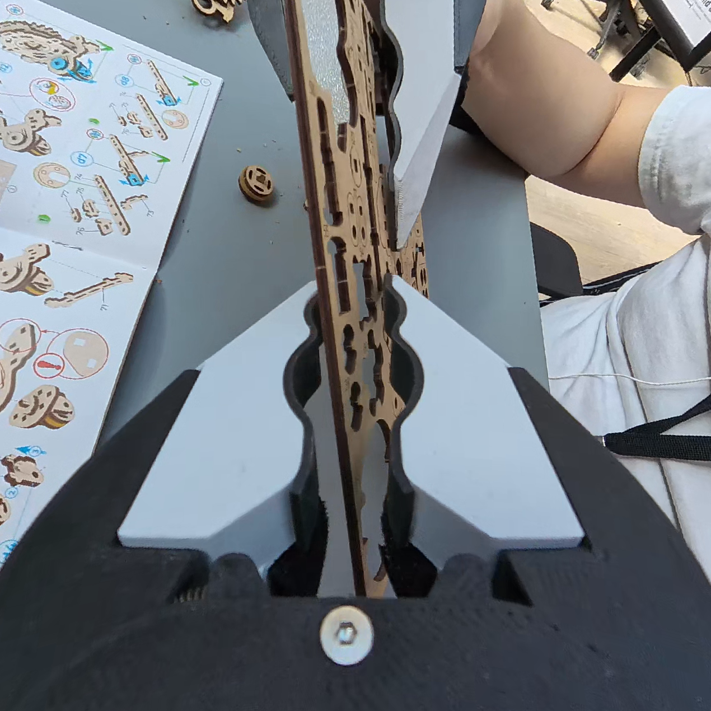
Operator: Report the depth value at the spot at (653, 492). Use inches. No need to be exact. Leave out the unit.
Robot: 12
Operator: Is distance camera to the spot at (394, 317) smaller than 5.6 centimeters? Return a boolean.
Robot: false
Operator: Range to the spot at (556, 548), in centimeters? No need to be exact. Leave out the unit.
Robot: 6
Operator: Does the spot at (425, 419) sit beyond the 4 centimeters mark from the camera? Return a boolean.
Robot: true
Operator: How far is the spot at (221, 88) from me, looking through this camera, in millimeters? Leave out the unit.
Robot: 285
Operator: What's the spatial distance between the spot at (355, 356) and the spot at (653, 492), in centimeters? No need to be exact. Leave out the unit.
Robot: 27
